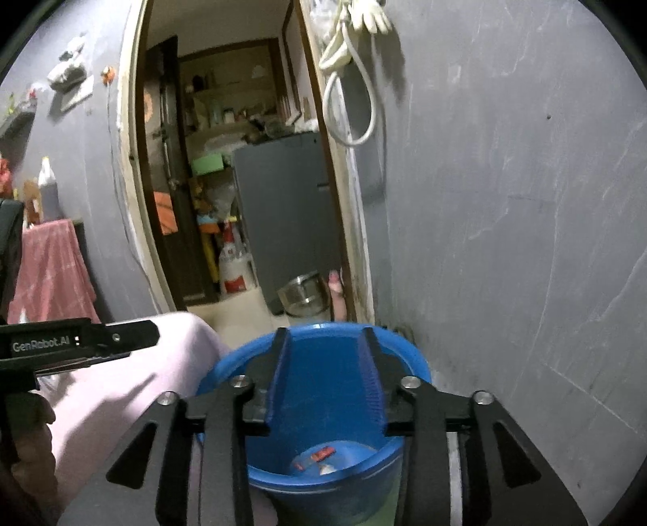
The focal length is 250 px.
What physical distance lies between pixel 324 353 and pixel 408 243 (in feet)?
1.68

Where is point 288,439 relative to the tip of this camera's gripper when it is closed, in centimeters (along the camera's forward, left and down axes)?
(24.3, 6.1, 27.2)

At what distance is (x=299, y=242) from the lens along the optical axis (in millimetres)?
1186

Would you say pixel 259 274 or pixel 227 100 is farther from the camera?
pixel 227 100

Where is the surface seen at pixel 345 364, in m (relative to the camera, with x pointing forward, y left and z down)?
(0.368, -0.038, 0.148)

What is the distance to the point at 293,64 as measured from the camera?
1.42 meters

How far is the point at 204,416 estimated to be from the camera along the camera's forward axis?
64mm

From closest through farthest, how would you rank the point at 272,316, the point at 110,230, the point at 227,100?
the point at 110,230
the point at 272,316
the point at 227,100

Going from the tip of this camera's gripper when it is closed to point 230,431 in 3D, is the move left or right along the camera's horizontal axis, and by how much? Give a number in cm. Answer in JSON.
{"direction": "left", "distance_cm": 2.6}

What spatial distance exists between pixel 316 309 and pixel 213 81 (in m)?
2.04

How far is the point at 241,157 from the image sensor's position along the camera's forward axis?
0.99 meters

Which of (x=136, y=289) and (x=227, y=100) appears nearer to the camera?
(x=136, y=289)

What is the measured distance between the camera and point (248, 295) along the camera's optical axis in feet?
5.25

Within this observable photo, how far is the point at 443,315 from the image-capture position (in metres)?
0.65

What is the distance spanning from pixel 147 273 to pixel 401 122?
916 mm

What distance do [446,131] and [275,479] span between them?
649mm

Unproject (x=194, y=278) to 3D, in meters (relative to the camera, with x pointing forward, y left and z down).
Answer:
(1.492, 0.833, 0.056)

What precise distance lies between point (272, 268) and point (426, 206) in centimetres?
78.8

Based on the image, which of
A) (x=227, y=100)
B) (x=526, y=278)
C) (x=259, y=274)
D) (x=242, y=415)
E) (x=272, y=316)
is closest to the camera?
(x=242, y=415)

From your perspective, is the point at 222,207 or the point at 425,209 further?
the point at 222,207

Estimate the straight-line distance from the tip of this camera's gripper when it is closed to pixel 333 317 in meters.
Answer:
1.00

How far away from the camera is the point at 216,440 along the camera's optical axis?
0.05 m

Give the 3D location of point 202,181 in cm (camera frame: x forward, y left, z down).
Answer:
(168.1, 91.3, -68.4)

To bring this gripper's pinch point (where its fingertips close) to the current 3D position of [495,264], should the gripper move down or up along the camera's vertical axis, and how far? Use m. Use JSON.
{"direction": "up", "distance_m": 0.047}

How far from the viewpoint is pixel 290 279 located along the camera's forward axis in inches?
48.20

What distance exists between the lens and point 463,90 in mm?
346

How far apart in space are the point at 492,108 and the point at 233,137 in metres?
1.88
